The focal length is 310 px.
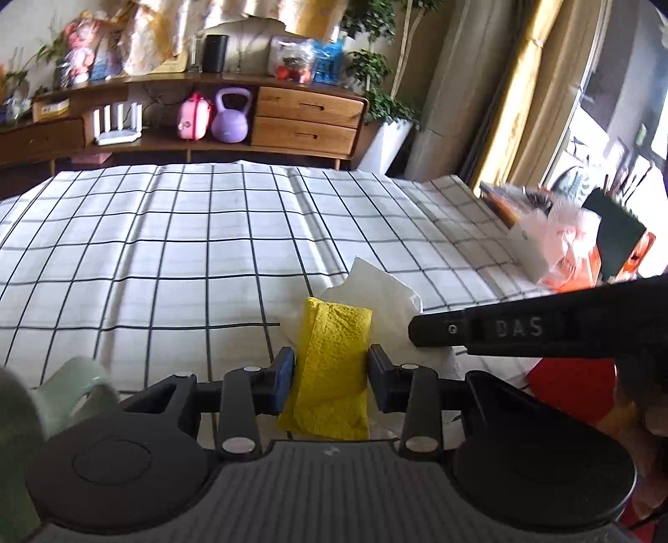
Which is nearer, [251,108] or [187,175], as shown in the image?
[187,175]

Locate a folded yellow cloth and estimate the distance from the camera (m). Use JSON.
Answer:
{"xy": [334, 330], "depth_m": 0.142}

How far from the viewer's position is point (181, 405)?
2.85 inches

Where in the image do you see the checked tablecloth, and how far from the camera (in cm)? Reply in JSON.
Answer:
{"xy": [167, 251], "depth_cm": 23.2}

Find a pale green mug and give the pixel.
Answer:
[71, 389]

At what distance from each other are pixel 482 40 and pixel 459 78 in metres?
0.265

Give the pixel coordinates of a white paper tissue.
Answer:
[376,288]

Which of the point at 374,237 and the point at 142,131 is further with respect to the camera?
the point at 142,131

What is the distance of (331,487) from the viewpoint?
0.049m

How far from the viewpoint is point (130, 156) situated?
1340 mm

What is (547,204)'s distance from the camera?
42.3 cm

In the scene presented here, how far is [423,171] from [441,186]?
4.307 feet

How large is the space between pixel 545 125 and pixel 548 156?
0.569 ft

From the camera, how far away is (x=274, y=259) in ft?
0.836

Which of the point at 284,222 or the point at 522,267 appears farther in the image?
the point at 522,267

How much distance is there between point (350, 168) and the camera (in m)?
1.691

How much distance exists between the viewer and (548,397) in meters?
0.186

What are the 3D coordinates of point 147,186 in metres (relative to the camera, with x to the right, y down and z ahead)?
(-0.207, -0.103, 0.300)

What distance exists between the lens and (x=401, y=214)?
372 millimetres

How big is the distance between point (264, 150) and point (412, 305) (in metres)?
1.388

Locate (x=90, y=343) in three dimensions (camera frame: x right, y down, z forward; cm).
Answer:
(-15.2, 4.2, 15.2)
